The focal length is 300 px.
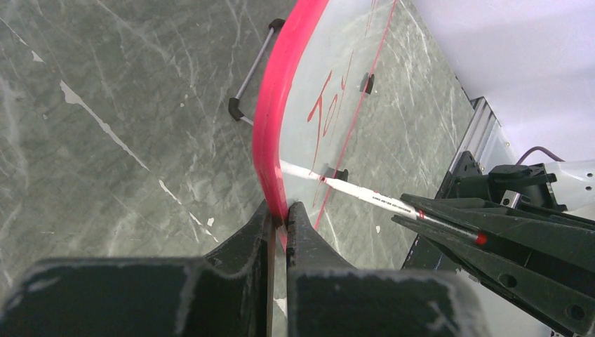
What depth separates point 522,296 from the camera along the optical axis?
0.594 ft

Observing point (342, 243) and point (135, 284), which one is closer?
point (135, 284)

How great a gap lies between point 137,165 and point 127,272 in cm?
26.4

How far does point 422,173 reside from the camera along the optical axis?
1.692 feet

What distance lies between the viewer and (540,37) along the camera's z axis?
0.57 metres

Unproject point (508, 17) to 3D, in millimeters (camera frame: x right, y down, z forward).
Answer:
(410, -295, 580)

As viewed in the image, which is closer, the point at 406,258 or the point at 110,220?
the point at 110,220

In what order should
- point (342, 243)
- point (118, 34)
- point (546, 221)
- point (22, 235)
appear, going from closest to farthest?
point (546, 221) → point (22, 235) → point (118, 34) → point (342, 243)

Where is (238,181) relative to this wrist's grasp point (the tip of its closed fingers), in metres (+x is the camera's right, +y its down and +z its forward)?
(-0.056, -0.006, 0.171)

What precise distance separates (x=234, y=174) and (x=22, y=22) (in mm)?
211

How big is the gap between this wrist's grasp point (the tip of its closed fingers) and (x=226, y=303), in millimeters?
102

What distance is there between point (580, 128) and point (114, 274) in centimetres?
87.3

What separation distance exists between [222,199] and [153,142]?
0.280 ft

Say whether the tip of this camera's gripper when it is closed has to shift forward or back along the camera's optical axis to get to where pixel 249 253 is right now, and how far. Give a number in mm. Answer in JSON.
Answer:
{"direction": "back", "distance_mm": 67}

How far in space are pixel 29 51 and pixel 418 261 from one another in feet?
1.69

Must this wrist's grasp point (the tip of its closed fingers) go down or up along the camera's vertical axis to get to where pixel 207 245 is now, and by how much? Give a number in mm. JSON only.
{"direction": "down", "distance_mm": 55}

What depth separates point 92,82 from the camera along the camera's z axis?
25.8cm

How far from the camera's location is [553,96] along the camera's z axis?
625 millimetres

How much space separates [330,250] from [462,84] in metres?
0.77

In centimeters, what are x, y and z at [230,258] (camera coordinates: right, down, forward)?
(-1.7, 2.3, 7.8)

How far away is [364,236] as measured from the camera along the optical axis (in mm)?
413

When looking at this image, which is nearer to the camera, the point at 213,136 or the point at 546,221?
the point at 546,221

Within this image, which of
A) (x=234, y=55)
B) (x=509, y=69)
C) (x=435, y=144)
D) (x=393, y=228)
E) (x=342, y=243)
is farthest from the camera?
(x=509, y=69)

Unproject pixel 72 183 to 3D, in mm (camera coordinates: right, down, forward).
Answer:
(-179, 10, 239)

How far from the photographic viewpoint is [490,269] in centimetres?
19.4

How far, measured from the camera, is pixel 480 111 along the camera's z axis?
682 mm

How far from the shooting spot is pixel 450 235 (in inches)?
8.36
